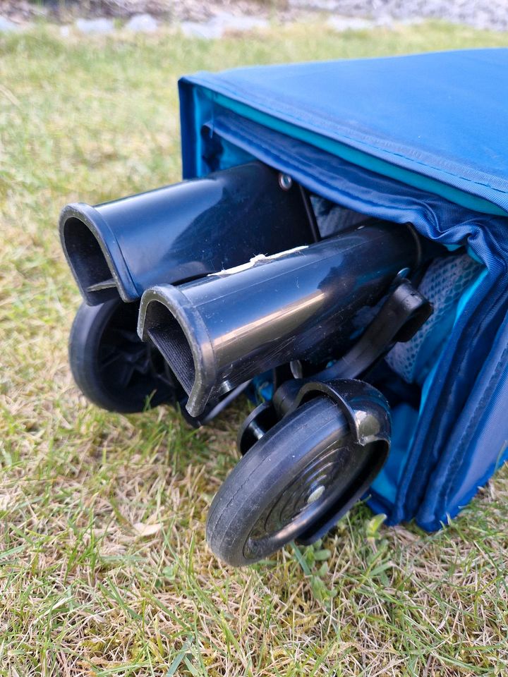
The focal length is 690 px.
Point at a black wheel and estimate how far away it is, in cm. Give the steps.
Position in the image: (287, 483)
Endpoints: (214, 552), (346, 425)
Apparent size = sqrt((346 - 214)**2 + (552 - 425)**2) = 183 px
True size ~ 9.1 cm
Depth = focal length * true size / apparent size = 690 * 9.1 / 183 = 34.3 cm
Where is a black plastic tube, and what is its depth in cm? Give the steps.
Position in the image: (276, 308)
Endpoints: (161, 352), (424, 249)
Apparent size = sqrt((424 - 161)**2 + (352 - 249)**2) = 282 px
True size ~ 13.7 cm
Depth = focal length * true size / apparent size = 690 * 13.7 / 282 = 33.5 cm
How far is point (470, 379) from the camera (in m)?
0.360
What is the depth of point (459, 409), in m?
0.369
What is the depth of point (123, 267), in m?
0.356
